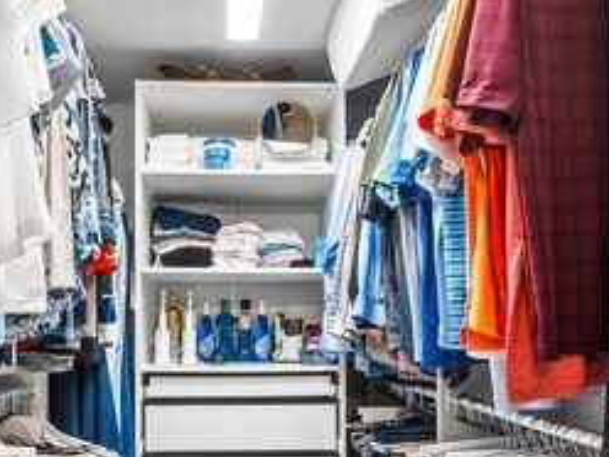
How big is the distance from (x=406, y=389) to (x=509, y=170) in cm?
169

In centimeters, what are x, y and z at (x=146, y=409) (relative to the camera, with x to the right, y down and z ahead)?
(-58, 66, 311)

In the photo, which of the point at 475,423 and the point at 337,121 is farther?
the point at 337,121

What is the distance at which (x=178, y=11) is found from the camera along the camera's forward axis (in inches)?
118

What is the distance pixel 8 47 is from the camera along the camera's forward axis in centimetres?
134

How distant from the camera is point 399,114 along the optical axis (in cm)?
209

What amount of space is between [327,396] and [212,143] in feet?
3.43

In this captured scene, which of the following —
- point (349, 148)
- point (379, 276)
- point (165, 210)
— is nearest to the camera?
point (379, 276)

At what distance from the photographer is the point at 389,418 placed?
313cm

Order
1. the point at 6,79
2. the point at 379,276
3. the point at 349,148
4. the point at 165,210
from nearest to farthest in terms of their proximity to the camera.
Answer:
the point at 6,79 < the point at 379,276 < the point at 349,148 < the point at 165,210

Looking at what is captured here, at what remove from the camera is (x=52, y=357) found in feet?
7.62

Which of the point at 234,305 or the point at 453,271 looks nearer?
the point at 453,271

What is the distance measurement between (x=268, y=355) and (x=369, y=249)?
1.11 metres

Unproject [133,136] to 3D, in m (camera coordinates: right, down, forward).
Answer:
(-0.72, -0.38, 3.72)

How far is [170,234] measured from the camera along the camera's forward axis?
342cm

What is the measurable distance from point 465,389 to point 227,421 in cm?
95

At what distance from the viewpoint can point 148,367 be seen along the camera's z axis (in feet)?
10.3

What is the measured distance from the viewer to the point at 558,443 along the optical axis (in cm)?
194

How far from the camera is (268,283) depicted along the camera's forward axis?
12.0ft

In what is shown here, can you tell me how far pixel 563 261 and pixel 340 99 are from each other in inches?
80.6

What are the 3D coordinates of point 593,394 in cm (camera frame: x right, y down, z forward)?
(62, 36, 189)

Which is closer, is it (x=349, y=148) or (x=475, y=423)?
(x=475, y=423)

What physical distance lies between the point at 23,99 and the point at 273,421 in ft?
6.75
